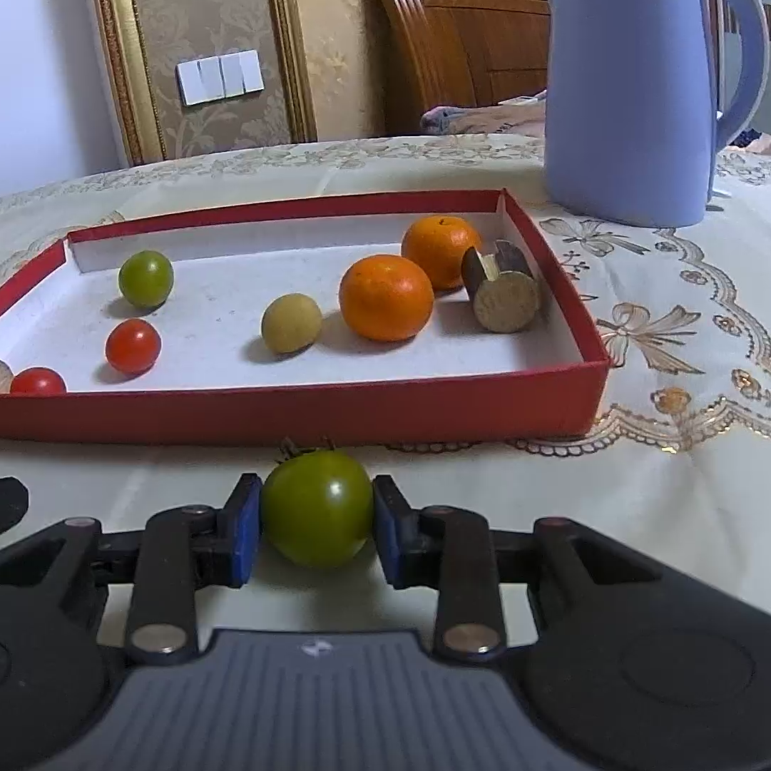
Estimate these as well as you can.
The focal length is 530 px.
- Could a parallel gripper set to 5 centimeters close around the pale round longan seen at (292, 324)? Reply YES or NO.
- YES
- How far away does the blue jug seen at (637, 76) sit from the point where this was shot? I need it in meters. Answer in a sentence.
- Relative to the camera, the blue jug seen at (637, 76) sits at a depth of 0.29 meters.
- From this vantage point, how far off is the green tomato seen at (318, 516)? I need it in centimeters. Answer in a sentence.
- The green tomato seen at (318, 516) appears at a camera distance of 12 centimeters.
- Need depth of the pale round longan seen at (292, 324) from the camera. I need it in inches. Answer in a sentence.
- The estimated depth of the pale round longan seen at (292, 324) from the camera is 9 inches.
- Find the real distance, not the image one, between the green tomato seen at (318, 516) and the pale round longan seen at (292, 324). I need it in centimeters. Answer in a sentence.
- Between the green tomato seen at (318, 516) and the pale round longan seen at (292, 324), the distance is 13 centimeters.
